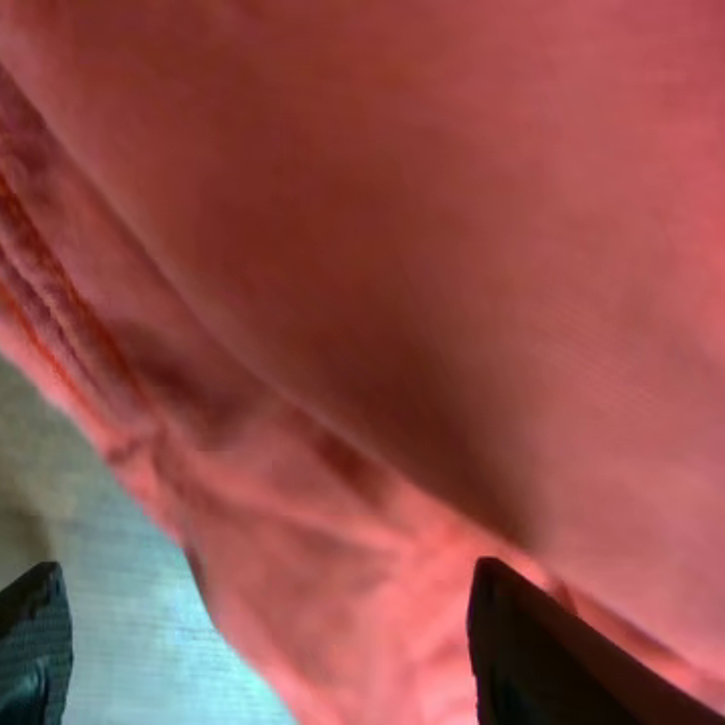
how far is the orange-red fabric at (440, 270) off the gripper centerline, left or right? 25mm right
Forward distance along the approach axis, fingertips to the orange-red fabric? 23mm
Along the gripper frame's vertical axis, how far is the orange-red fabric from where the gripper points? 42mm up
